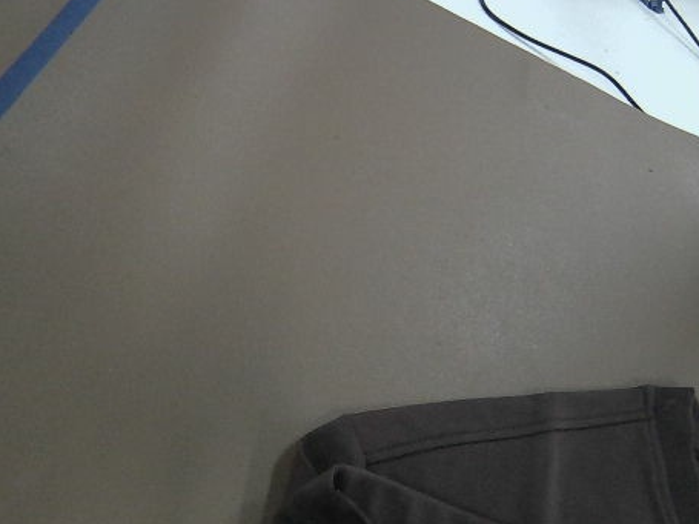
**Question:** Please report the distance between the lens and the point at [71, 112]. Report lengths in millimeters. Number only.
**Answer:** 269

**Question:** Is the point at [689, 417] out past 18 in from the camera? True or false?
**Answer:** False

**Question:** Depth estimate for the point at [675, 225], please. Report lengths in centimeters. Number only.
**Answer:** 36.0

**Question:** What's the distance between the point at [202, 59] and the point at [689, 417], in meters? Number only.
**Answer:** 0.256

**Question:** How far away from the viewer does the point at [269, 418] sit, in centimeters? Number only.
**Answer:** 24.4

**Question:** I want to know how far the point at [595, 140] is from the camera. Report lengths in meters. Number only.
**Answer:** 0.369

